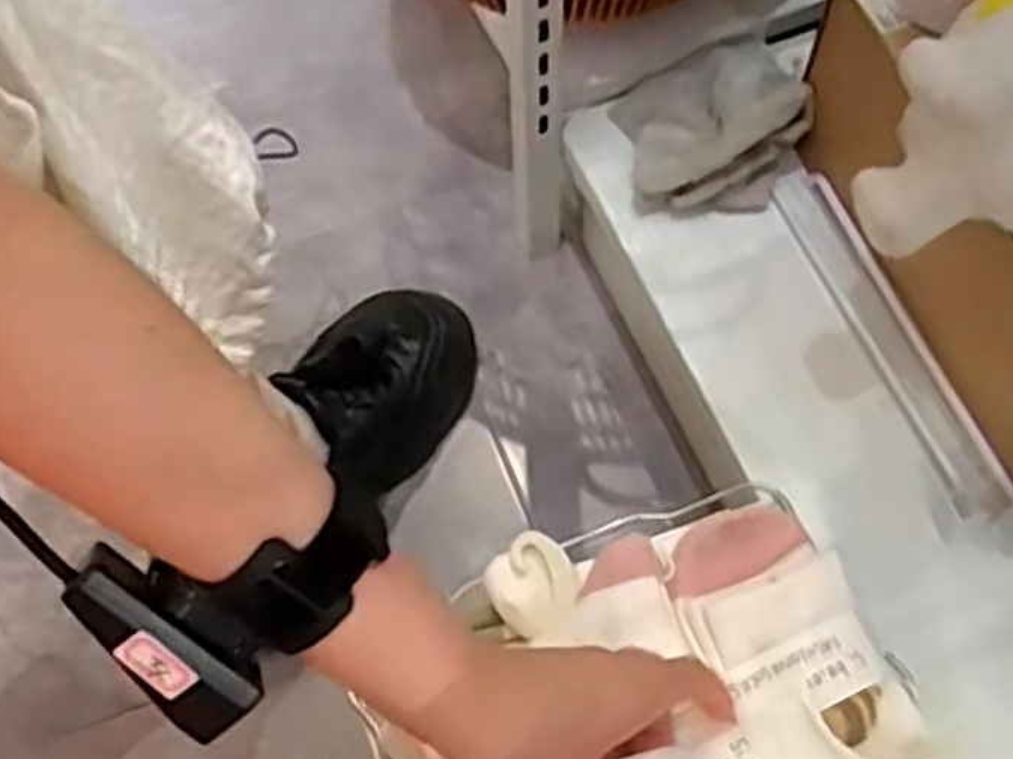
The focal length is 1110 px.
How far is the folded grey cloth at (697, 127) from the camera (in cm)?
67.4
